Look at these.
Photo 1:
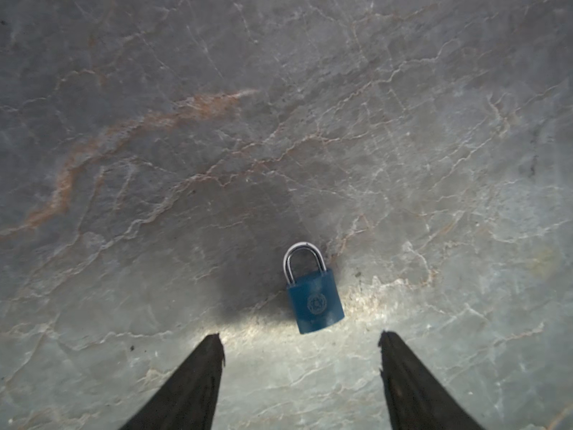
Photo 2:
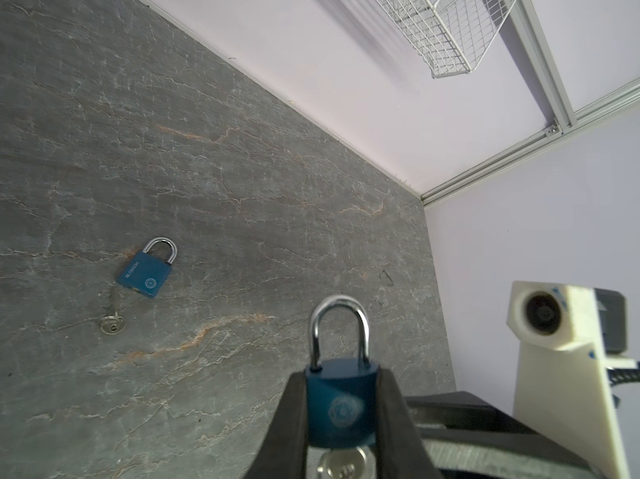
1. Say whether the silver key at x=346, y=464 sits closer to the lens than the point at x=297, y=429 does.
No.
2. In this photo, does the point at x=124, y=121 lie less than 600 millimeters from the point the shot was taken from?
Yes.
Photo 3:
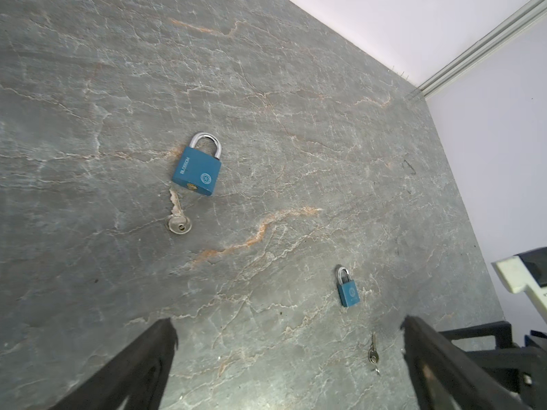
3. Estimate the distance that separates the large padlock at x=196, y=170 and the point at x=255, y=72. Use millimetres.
Approximately 186 millimeters.
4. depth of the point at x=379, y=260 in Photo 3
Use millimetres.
Approximately 335 millimeters.
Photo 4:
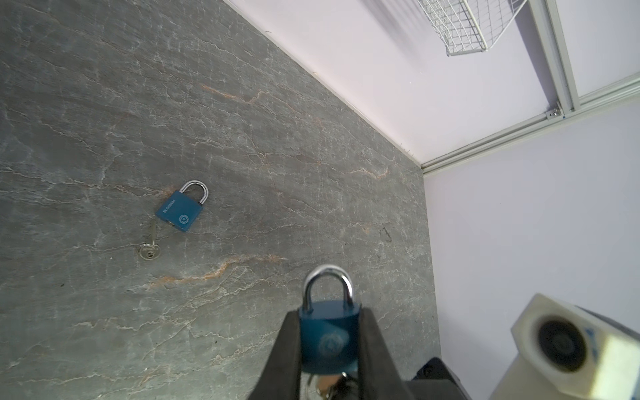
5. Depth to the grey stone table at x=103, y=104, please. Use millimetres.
Approximately 264 millimeters.
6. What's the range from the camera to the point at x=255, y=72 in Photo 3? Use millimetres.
Approximately 329 millimeters.
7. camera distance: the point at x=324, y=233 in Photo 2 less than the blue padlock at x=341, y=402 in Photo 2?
No.
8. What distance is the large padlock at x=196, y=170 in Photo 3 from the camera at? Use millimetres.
Approximately 223 millimeters.
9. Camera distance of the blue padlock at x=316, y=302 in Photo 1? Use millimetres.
Approximately 119 millimeters.
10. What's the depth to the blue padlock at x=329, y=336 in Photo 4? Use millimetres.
Approximately 82 millimeters.
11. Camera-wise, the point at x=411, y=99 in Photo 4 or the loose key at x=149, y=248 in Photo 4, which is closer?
The loose key at x=149, y=248 in Photo 4.
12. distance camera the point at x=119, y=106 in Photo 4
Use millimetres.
Approximately 274 millimeters.
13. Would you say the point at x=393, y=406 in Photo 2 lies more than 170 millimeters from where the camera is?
No.
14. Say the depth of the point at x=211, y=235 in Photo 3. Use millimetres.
Approximately 225 millimeters.
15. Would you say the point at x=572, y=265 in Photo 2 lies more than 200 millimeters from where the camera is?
Yes.
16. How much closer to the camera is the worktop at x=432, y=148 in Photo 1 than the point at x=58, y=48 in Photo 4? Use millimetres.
124 millimeters.
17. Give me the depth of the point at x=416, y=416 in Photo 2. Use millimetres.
Approximately 128 millimeters.
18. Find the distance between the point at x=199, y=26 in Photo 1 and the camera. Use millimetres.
Approximately 115 millimeters.
